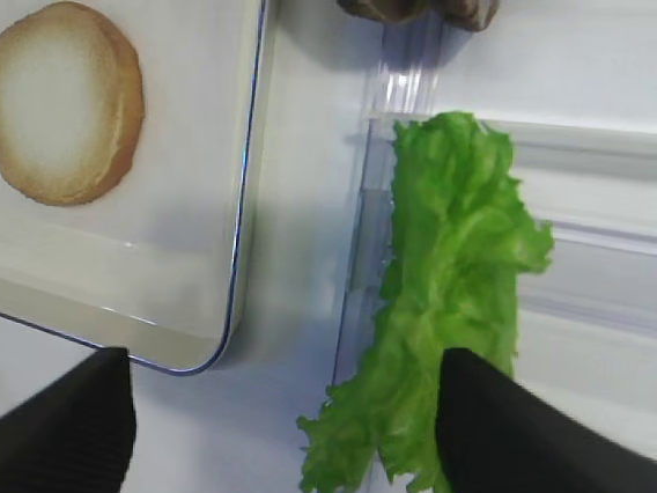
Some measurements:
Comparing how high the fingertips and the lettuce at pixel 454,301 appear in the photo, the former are lower.
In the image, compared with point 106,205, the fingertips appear lower.
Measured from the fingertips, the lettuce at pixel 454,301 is 52 millimetres away.
